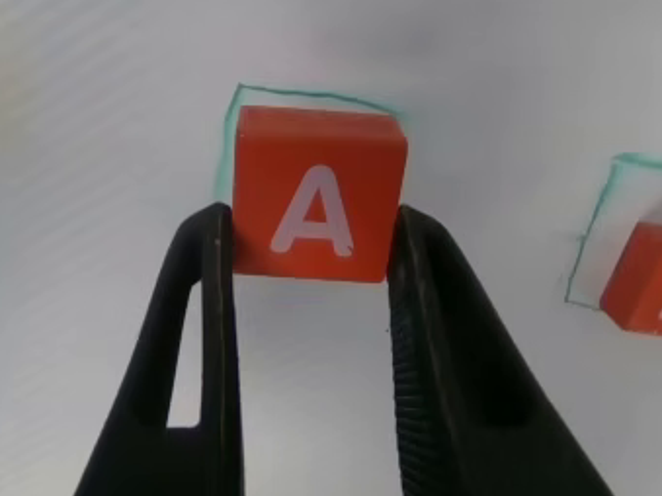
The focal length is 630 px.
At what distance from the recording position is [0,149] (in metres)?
0.158

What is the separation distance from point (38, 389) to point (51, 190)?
0.070 m

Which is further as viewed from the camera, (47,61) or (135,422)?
(47,61)

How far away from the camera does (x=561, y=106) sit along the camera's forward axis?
0.577 ft

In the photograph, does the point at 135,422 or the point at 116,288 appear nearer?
the point at 135,422

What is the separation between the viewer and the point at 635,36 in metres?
0.170

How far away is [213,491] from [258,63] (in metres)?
0.114

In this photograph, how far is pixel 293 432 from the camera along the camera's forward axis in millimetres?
215

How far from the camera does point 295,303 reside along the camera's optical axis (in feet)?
0.629

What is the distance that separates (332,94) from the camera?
16.5 centimetres

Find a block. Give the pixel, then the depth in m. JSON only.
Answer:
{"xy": [315, 196], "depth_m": 0.113}

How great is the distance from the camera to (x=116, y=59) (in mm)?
153

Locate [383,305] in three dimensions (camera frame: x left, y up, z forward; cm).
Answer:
(-1.5, -1.8, 19.7)

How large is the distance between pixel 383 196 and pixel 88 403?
136 millimetres

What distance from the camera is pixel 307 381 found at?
206 millimetres

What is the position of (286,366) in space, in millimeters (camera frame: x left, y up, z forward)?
(15, -38, 202)

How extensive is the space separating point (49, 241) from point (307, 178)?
97 millimetres

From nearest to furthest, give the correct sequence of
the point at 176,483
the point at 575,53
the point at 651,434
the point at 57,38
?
the point at 176,483
the point at 57,38
the point at 575,53
the point at 651,434
